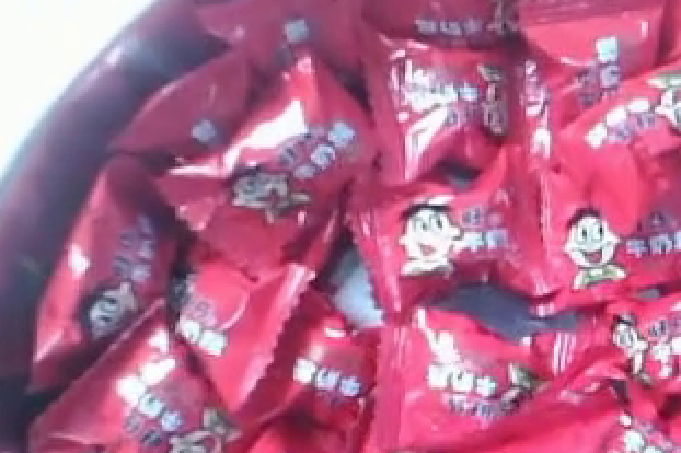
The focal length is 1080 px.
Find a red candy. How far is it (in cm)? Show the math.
Location: (114, 268)
Endpoints: (65, 382), (150, 187)
Span in the image = sqrt((150 - 65)^2 + (382 - 187)^2) = 213 px
True span ≈ 3.9 cm
Distance = focal length * true span / span in the image = 1080 * 3.9 / 213 = 19.8 cm
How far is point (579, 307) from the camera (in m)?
0.22
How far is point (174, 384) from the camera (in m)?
0.20
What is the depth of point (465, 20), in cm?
21.1
